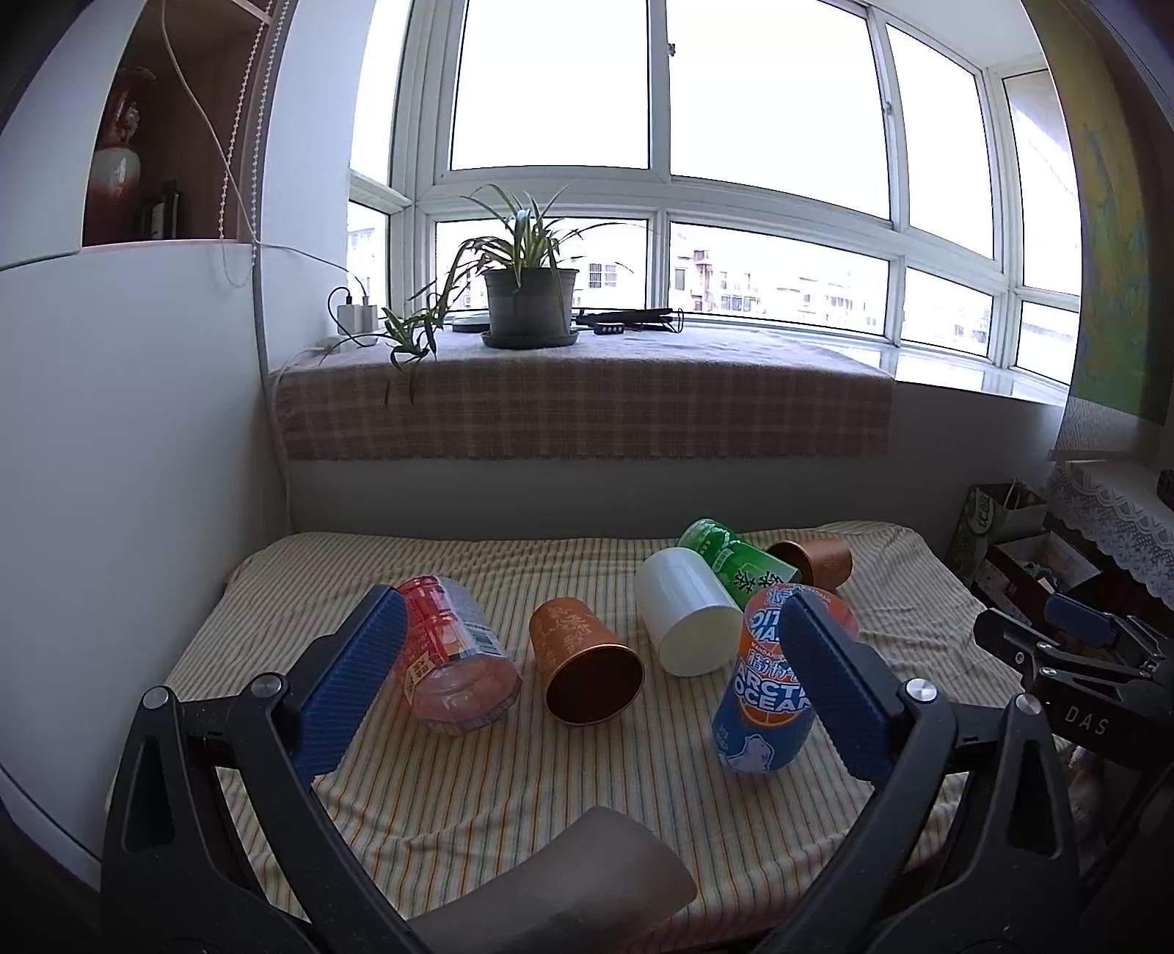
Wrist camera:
The white cup located at <690, 617> narrower than 30 mm?
no
Please state how far the matte brown paper cup located at <593, 677> has to travel left/right, up/down and forward/back, in directions relative to the camera, to get to the green bottle located at <739, 564>.
129 mm right, then 66 mm up, then 75 mm forward
Looking through the camera, how would the white cup located at <690, 617> have to move, left/right, up/down and forward/back, to end up at the green bottle located at <739, 564>?
62 mm right, then 19 mm up, then 78 mm forward
